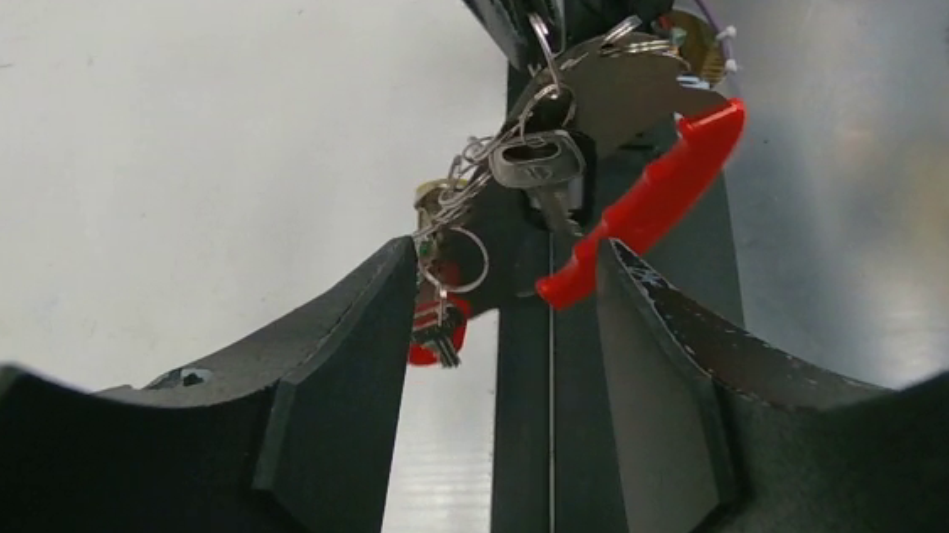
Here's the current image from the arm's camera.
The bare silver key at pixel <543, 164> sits 0.175 m from the camera.
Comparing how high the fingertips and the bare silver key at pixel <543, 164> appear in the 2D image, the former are lower.
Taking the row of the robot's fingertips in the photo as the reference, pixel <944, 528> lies below it.
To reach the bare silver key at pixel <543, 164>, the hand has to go right.
